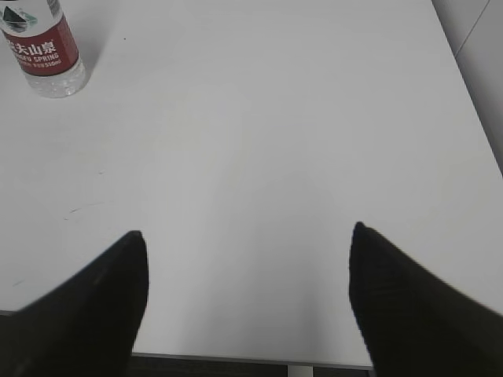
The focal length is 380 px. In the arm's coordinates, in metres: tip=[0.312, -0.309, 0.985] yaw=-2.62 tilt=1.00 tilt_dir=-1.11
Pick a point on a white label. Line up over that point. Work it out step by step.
White label: at (25, 19)
Where the gripper would land: (222, 353)
Error right in the image ≈ -0.179 m
Error up in the image ≈ 0.254 m
Image right, in the arm's axes = (cos(yaw), sin(yaw)) = (cos(-2.62), sin(-2.62)) = (-0.867, -0.498)
Image up, in the arm's axes = (-sin(yaw), cos(yaw)) = (0.498, -0.867)
Move = error right · image right + error up · image up = -0.179 · (-0.867, -0.498) + 0.254 · (0.498, -0.867) = (0.282, -0.131) m
Target = tip + move = (0.312, -0.309) + (0.282, -0.131) = (0.594, -0.440) m
Length of the move = √(0.282² + (-0.131)²) = 0.311 m
Lined up already (within 0.02 m)? 0.311 ≥ 0.02, so no
